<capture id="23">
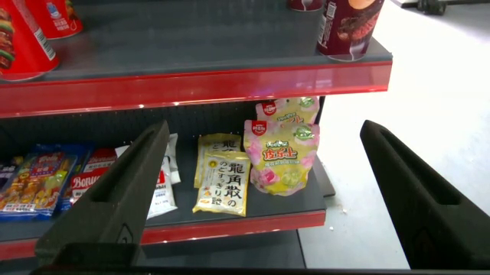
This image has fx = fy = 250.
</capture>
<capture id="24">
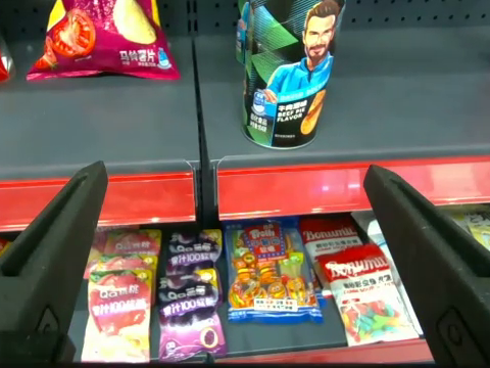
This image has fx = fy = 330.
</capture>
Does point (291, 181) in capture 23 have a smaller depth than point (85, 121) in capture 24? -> No.
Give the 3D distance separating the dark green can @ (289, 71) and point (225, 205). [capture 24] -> Roughly 109 mm.
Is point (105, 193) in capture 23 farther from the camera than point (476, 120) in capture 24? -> No.
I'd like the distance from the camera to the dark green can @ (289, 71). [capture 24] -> Roughly 235 mm.
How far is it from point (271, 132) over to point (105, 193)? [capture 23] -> Roughly 521 mm.
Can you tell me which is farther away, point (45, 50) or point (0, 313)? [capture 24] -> Point (45, 50).
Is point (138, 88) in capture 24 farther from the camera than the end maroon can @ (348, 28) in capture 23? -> Yes.
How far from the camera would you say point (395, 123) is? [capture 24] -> Roughly 318 mm.
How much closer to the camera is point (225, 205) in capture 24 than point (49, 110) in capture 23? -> 46 mm.
